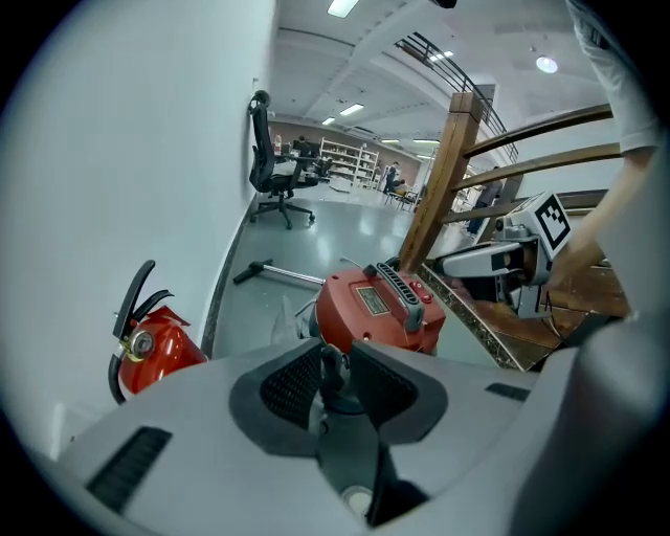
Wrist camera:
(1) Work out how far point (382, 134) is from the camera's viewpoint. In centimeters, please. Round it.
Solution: approximately 495 centimeters
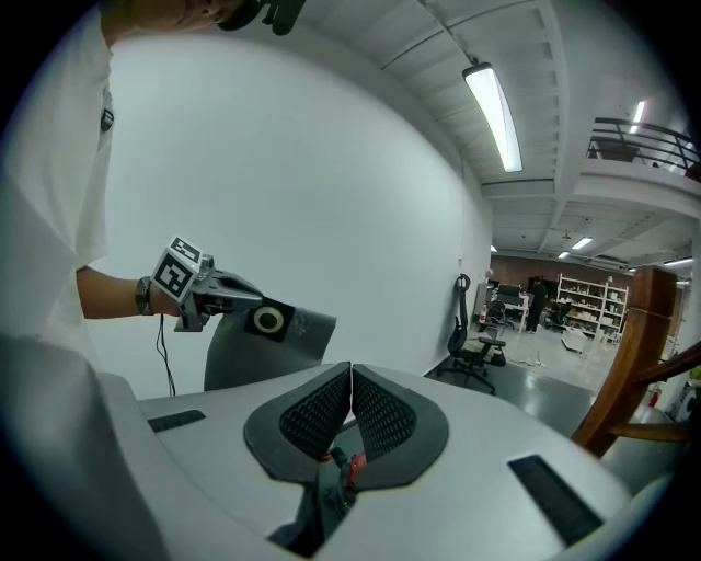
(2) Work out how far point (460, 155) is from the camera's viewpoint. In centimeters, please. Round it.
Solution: approximately 137 centimeters
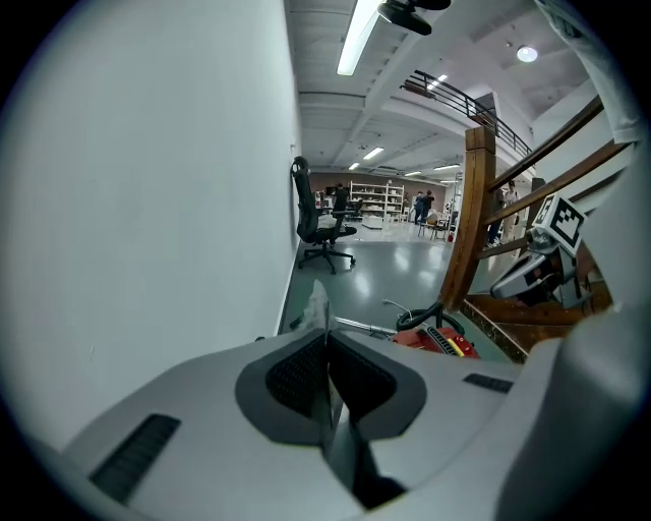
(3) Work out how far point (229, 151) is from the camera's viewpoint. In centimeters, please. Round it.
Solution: approximately 31 centimeters
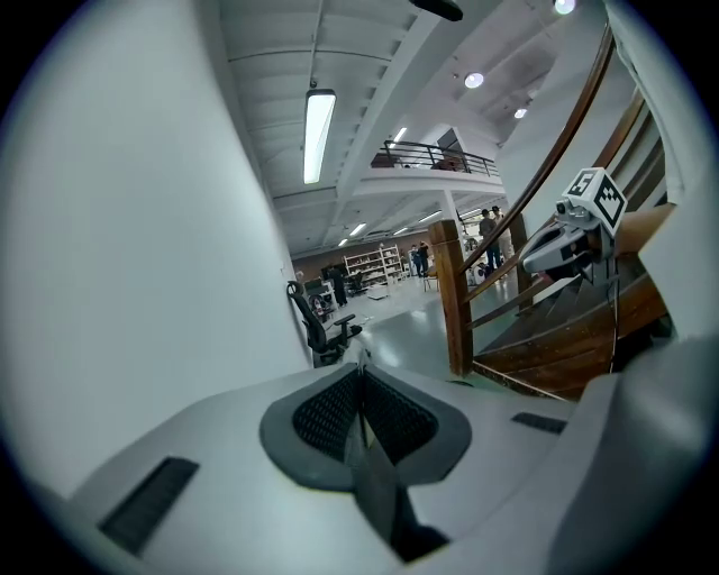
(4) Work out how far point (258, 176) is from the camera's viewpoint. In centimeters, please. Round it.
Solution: approximately 141 centimeters
